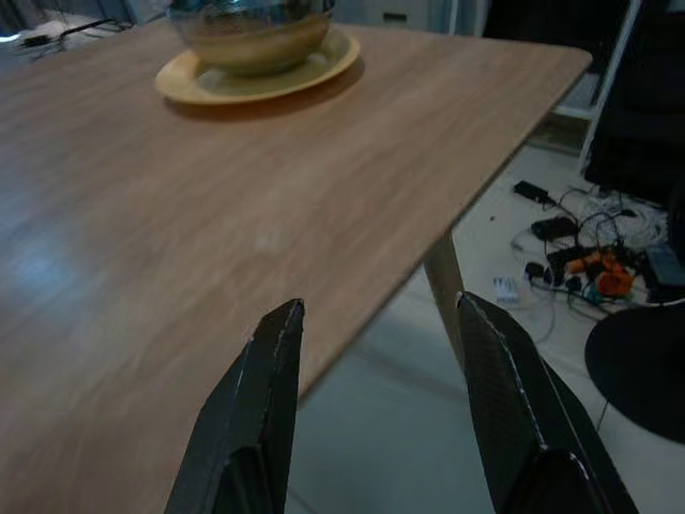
Q: Assess if the surface at (259, 99) is at a larger distance from the camera than the surface at (134, 195). (Y/N)
A: Y.
Q: I need to know which of the surface at (491, 55) and the surface at (592, 255) is farther from the camera.
A: surface at (592, 255)
Q: From the camera's point of view, which is nearer: the surface at (165, 155) or the surface at (194, 390)?
A: surface at (194, 390)
Q: How far from the camera would you say the surface at (642, 245) is? Report lengths in inches. Digits only.
A: 45.1
